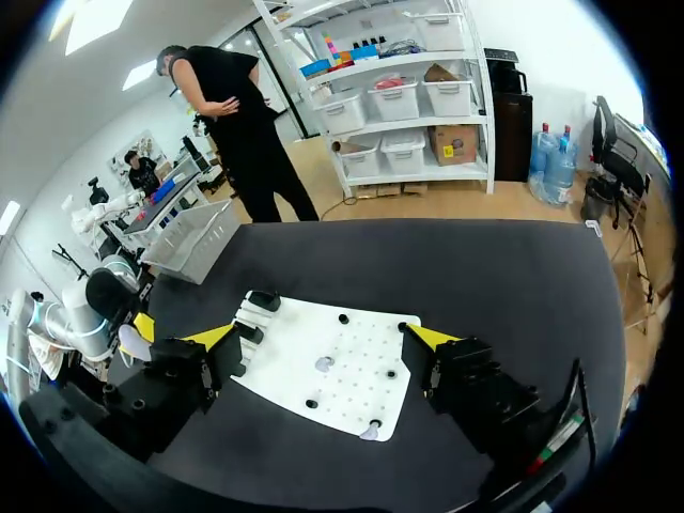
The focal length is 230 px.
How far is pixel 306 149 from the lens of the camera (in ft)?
10.196

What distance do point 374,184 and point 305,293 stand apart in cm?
158.9

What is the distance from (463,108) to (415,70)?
0.523 m

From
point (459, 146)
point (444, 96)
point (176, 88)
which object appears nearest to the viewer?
point (444, 96)

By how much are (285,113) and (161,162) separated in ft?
8.970

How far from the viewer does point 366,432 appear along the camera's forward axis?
18.2cm

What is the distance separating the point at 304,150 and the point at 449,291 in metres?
3.269

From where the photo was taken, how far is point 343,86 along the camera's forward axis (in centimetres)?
147.2

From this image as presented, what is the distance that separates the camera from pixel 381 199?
66.79 inches

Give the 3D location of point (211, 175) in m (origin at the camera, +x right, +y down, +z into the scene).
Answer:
(-2.069, -1.296, 3.443)

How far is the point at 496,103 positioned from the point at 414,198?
0.965 meters

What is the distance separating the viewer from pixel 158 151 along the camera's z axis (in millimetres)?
3309

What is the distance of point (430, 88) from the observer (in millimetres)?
925

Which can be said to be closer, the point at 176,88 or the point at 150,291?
the point at 150,291

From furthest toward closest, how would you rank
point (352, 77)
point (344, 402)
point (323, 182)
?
point (323, 182)
point (352, 77)
point (344, 402)

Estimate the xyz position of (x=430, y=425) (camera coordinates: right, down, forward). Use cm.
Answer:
(10.8, 18.8, 16.7)

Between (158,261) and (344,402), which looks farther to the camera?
(158,261)

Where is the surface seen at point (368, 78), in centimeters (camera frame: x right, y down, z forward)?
(29.7, -129.7, 133.6)

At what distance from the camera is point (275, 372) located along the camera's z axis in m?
0.272

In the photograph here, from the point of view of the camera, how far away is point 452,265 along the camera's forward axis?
28.9 centimetres

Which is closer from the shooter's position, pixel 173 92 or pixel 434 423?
pixel 434 423

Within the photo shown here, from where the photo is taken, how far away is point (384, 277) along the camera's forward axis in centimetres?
32.3

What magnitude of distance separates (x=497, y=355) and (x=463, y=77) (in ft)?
5.072
